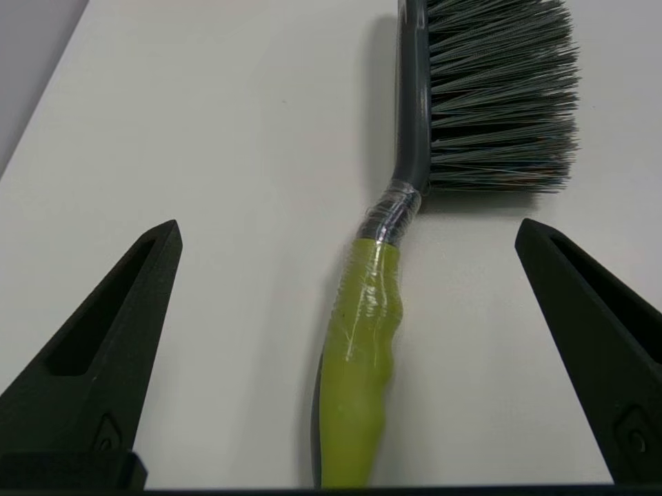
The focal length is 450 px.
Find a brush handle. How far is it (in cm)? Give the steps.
Location: (367, 308)
Endpoints: (321, 359), (391, 370)
Size in the image = √((391 - 321)² + (370 - 359)²) = 71 px
True size ≈ 2.8 cm
Depth = focal length · true size / size in the image = 450 · 2.8 / 71 = 17.7 cm
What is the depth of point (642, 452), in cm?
7.3
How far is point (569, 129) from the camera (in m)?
0.199
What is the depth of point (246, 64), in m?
0.276
